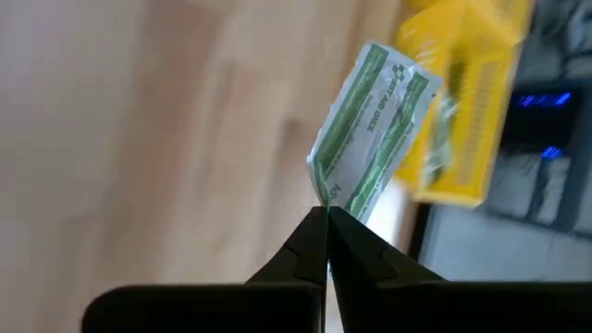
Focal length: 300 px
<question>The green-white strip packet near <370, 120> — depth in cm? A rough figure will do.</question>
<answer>11 cm</answer>
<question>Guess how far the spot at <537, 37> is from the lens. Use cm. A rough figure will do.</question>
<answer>246 cm</answer>
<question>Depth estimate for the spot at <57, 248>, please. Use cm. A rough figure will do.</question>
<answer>14 cm</answer>
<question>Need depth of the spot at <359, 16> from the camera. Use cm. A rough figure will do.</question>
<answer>22 cm</answer>
